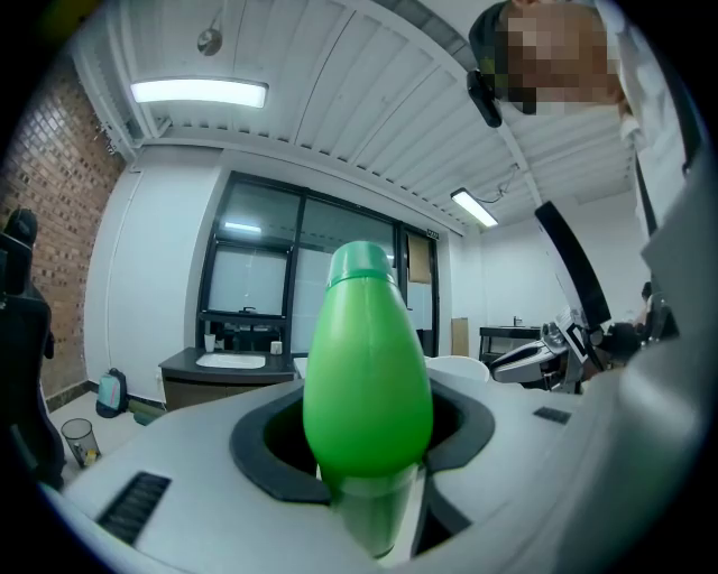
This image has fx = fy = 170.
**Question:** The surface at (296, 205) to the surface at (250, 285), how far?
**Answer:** Approximately 3.6 ft.

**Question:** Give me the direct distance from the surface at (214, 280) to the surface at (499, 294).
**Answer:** Approximately 13.8 ft.

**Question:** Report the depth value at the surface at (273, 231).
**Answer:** Approximately 5.8 ft.

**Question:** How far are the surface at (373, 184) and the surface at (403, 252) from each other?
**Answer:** Approximately 3.7 ft.

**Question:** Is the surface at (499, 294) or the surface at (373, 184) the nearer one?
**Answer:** The surface at (373, 184).

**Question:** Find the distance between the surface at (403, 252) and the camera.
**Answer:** Approximately 8.6 ft.

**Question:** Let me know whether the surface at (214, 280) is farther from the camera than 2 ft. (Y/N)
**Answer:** Y.

